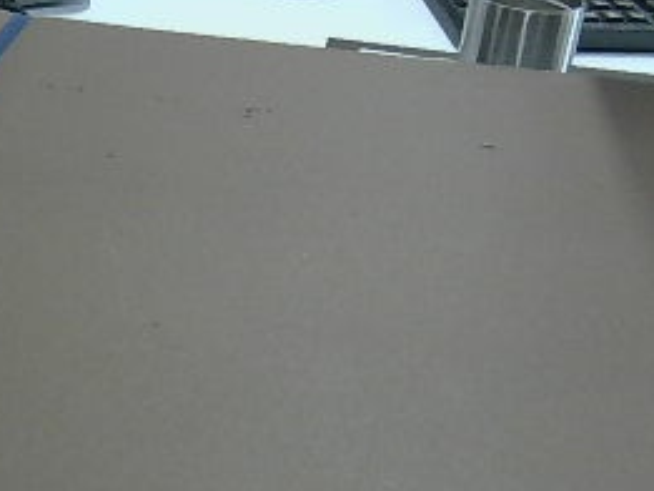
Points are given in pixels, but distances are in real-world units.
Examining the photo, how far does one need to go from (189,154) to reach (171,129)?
0.078 feet

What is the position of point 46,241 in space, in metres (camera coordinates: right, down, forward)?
(-0.098, -0.002, 0.400)

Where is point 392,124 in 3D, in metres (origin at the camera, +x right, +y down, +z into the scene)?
(0.027, -0.052, 0.512)

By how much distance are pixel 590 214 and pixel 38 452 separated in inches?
9.57

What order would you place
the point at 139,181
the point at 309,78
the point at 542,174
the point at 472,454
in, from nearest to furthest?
the point at 472,454, the point at 139,181, the point at 542,174, the point at 309,78

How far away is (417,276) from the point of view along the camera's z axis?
1.335 feet

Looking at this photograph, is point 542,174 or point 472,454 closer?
point 472,454

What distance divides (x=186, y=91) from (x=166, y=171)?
77mm

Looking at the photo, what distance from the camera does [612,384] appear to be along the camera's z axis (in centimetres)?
36.4

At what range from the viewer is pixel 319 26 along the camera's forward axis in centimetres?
88.5

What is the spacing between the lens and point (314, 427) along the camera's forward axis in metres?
0.329

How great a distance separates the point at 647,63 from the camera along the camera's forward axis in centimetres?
88.1

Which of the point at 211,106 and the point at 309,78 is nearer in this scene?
the point at 211,106

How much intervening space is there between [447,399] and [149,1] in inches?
24.27

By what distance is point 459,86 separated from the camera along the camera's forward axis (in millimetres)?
554

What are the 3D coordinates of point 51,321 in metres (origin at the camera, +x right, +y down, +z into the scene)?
(-0.087, 0.024, 0.359)

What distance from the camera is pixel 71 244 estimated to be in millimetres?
400

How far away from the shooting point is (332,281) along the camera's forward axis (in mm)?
398

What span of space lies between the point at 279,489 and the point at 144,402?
51 mm

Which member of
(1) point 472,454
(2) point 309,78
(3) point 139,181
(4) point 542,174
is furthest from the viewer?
(2) point 309,78

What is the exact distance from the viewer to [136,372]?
342 millimetres

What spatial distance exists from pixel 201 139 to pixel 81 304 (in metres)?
0.132

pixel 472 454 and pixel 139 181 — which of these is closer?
pixel 472 454
